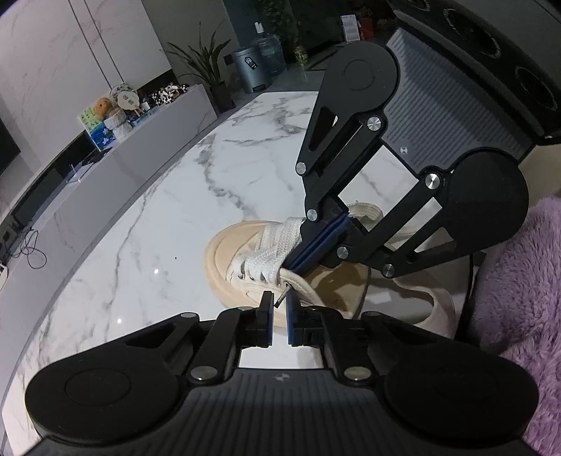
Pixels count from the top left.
distance camera to point (342, 38): 2.777 meters
farther one between point (404, 248) and point (176, 304): point (176, 304)
point (261, 168) or point (113, 212) in front: point (261, 168)
point (165, 194)/point (89, 120) closer to camera: point (165, 194)
